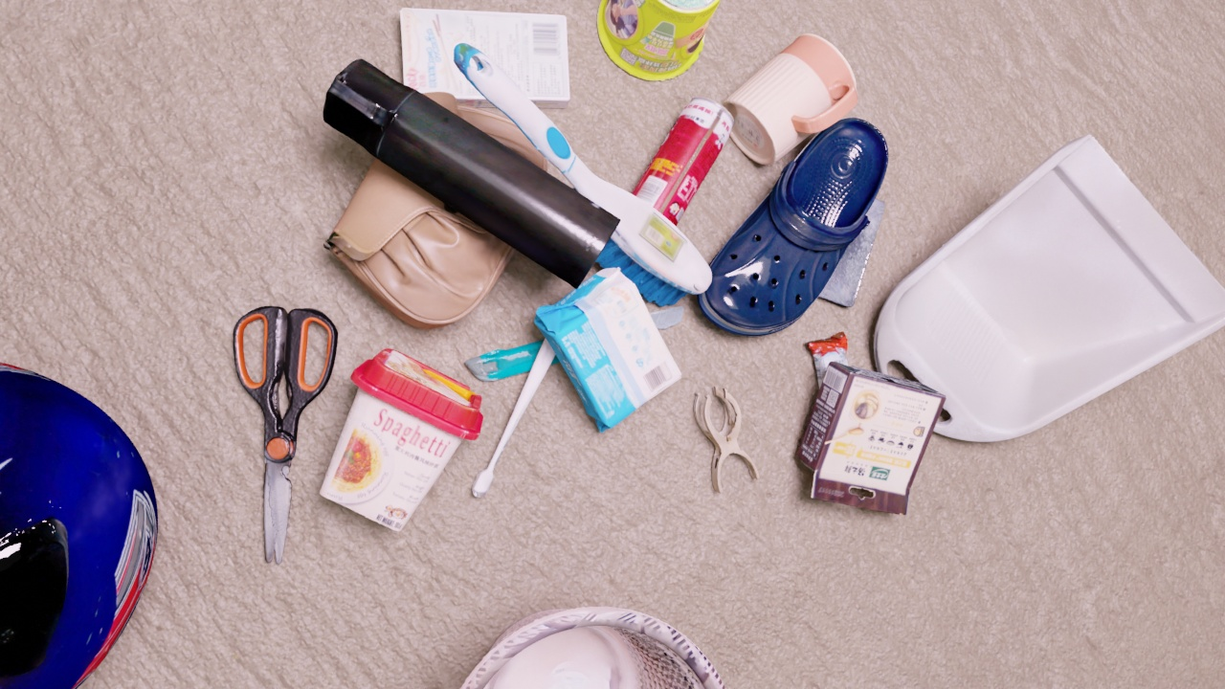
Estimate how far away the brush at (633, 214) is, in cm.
76.0
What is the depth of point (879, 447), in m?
0.83
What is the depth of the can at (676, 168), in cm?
85.0
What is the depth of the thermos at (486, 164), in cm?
69.7
